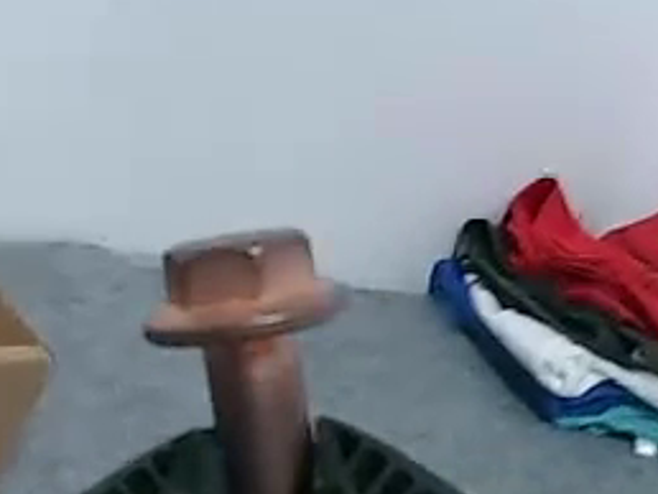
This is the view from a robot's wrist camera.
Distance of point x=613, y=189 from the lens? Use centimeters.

Roughly 81.0 cm.

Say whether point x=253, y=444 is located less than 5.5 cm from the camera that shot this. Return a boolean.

false

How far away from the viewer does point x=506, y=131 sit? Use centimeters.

The depth is 72.4 cm.

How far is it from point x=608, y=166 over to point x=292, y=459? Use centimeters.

Around 70.9 cm, point to point.

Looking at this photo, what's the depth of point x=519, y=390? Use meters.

Estimated at 0.686 m.

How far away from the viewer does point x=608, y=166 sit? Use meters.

It's about 0.794 m away.

